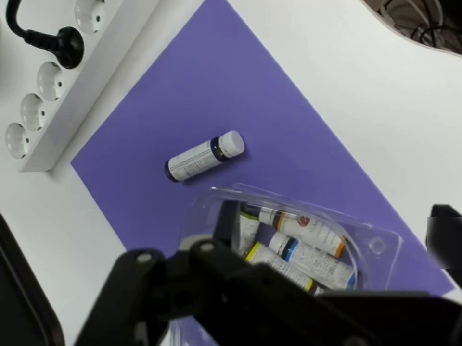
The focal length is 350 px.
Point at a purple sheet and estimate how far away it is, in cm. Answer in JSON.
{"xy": [213, 89], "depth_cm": 33.8}
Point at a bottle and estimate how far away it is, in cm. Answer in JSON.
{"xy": [224, 147], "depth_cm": 31.7}
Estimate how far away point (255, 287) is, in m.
0.09
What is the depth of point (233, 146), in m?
0.32
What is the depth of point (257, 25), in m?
0.31
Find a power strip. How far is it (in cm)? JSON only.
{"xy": [55, 92], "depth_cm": 38.4}
